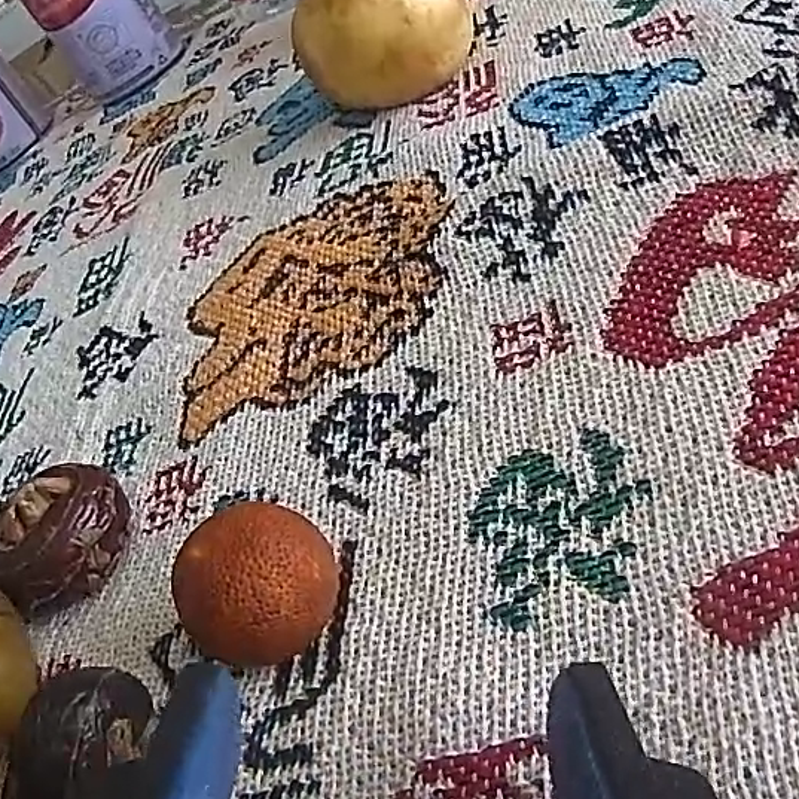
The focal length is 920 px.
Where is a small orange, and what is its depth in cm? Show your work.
Location: (253, 569)
Edges: (195, 643), (313, 525)
Size in the image = sqrt((313 - 195)^2 + (643 - 525)^2) = 167 px
Physical size ≈ 3.1 cm
Depth = focal length * physical size / size in the image = 920 * 3.1 / 167 = 17.1 cm
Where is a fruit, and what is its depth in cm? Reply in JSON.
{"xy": [377, 24], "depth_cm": 28.1}
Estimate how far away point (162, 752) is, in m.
0.096
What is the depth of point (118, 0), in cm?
46.8
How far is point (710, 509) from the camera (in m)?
0.153
